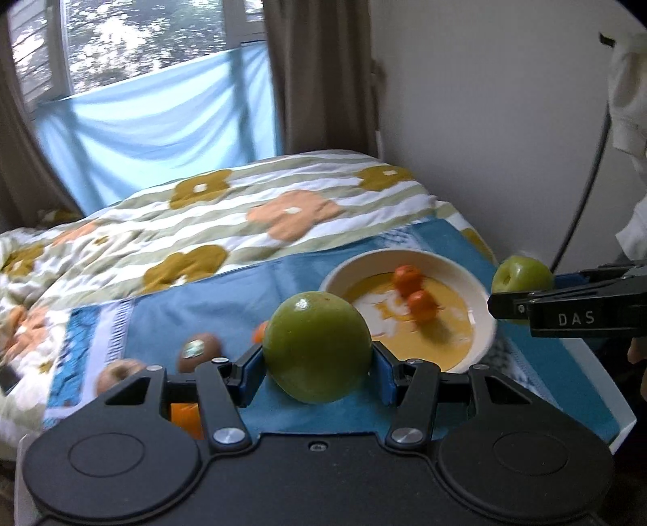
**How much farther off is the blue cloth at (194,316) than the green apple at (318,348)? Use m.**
0.260

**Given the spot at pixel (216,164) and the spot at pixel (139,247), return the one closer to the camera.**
spot at pixel (139,247)

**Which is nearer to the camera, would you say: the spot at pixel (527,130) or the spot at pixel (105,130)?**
spot at pixel (527,130)

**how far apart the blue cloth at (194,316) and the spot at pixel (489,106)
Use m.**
1.037

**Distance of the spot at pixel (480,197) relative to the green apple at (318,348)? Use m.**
1.091

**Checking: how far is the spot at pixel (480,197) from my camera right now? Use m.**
0.971

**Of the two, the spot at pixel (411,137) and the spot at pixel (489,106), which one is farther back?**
spot at pixel (411,137)

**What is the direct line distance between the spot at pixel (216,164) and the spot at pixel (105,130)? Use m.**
0.698

